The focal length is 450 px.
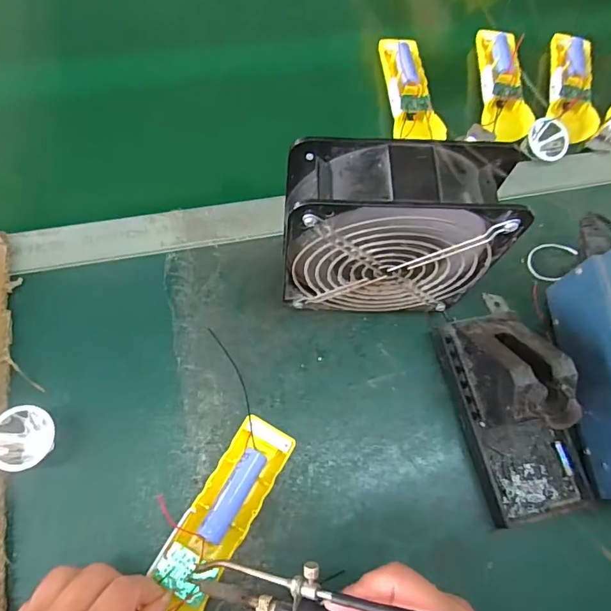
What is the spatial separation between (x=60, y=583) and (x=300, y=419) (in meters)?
0.188

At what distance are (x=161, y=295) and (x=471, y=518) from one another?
306 mm

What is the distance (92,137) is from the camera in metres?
1.014

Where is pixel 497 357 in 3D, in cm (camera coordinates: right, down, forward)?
(13.9, 3.8, 33.4)

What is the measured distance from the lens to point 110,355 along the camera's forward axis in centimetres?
36.2

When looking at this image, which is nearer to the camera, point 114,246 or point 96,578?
point 96,578

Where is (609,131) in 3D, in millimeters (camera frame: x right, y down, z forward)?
(313, -178, 486)

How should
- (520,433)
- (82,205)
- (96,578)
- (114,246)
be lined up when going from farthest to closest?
(82,205)
(114,246)
(520,433)
(96,578)

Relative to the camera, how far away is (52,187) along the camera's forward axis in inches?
40.15

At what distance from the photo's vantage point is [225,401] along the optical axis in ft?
1.170

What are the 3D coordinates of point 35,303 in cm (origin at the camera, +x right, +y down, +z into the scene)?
(-22.7, -0.1, 36.9)

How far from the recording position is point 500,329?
0.367 meters

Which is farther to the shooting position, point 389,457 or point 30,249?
point 30,249

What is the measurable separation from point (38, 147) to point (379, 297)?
3.090ft

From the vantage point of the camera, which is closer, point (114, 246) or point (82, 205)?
point (114, 246)

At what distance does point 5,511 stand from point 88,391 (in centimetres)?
9.7

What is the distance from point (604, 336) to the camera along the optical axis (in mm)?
347

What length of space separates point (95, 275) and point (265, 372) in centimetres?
17.3

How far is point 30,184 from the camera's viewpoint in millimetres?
993

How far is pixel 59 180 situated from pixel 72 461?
2.935 ft

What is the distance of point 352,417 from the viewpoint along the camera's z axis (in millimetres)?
363

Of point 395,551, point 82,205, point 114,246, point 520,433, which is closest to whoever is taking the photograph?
point 395,551

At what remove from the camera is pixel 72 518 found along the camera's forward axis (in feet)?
1.029
